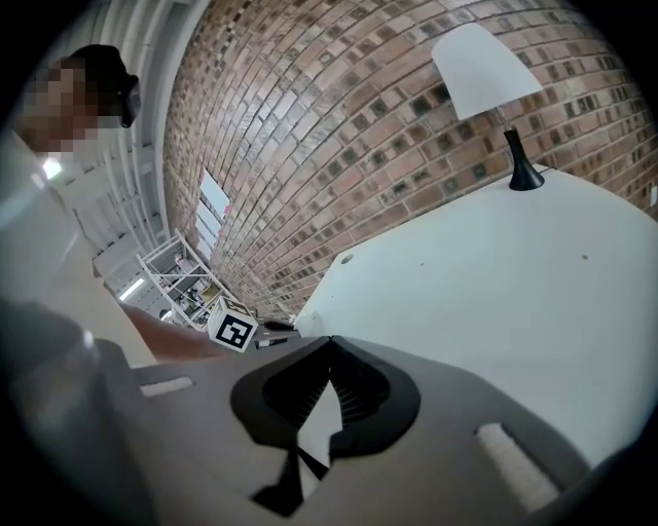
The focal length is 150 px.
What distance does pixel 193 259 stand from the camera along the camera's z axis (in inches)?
65.80

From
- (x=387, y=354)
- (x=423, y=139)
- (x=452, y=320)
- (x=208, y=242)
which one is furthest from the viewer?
(x=208, y=242)

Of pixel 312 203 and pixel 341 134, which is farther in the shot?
pixel 312 203

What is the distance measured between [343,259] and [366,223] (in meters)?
0.165

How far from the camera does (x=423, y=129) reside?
31.5 cm

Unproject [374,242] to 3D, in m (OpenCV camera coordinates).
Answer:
(0.159, -0.067, 0.539)

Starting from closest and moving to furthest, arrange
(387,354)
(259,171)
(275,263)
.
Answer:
1. (387,354)
2. (259,171)
3. (275,263)

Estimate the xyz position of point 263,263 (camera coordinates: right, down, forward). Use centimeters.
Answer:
(-46.9, 1.4, 104.3)

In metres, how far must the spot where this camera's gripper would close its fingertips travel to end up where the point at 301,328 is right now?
0.321

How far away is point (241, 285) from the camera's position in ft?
4.956

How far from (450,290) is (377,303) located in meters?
0.134

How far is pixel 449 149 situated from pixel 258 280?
4.657 ft

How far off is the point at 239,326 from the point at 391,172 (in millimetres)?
559

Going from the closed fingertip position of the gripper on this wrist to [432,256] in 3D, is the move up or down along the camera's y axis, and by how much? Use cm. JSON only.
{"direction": "up", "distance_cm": 6.4}

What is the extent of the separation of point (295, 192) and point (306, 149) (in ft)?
0.595

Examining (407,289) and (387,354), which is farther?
(407,289)

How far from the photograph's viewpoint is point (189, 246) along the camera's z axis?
1.591m

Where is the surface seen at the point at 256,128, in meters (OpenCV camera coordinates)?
(-0.304, -0.549, 0.487)

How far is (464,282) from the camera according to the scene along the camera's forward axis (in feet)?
0.625

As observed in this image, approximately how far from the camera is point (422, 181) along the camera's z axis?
40.2cm

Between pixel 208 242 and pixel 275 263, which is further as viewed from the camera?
pixel 208 242

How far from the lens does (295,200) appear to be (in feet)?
2.078

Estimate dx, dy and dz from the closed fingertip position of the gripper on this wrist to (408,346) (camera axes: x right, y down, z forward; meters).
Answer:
(0.113, 0.062, 0.075)

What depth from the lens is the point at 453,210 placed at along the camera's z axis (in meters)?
0.350

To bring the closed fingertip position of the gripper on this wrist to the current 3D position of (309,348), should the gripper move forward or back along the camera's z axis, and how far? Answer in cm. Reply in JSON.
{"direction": "back", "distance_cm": 2.1}

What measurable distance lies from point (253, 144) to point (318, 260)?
0.627 m

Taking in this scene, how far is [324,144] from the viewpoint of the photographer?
450mm
